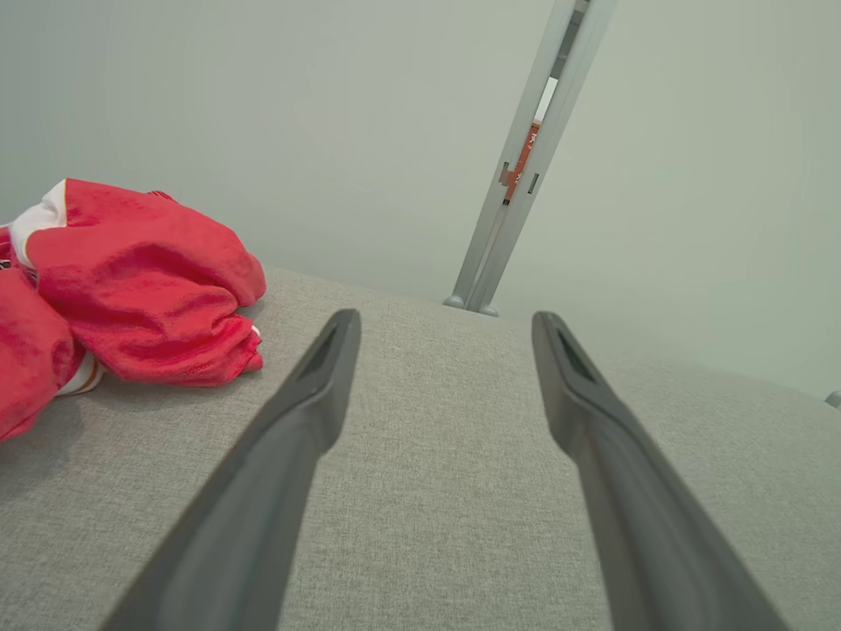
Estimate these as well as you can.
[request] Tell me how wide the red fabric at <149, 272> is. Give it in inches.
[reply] 5.2 inches
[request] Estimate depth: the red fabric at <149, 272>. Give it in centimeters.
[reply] 25.2 centimeters
